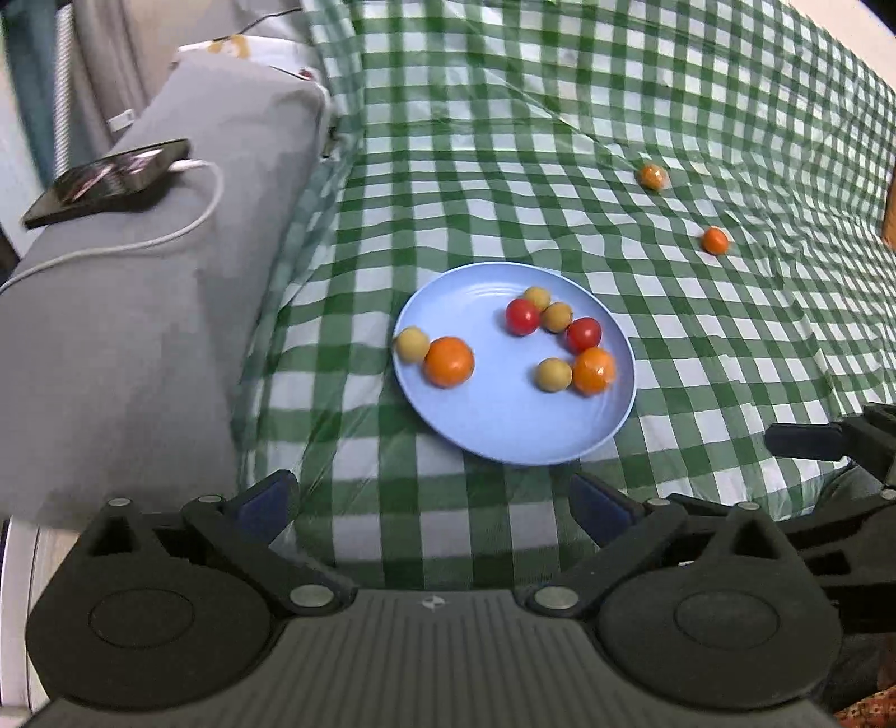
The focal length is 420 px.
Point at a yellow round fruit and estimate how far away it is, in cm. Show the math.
Pixel: (412, 345)
Edge pixels: (399, 333), (424, 358)
Size in the image = sqrt((424 - 399)^2 + (358 - 333)^2) = 35 px
Physical size ≈ 2.5 cm
Depth = focal length * physical size / size in the image = 420 * 2.5 / 35 = 30.0 cm
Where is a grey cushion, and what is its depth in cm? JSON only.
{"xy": [122, 355], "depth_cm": 17.7}
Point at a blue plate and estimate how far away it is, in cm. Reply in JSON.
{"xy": [496, 415], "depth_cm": 31.1}
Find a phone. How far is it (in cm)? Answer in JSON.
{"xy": [129, 180], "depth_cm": 20.5}
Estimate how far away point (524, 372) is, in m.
0.334
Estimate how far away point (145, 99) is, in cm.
58.5
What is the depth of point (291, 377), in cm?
31.0
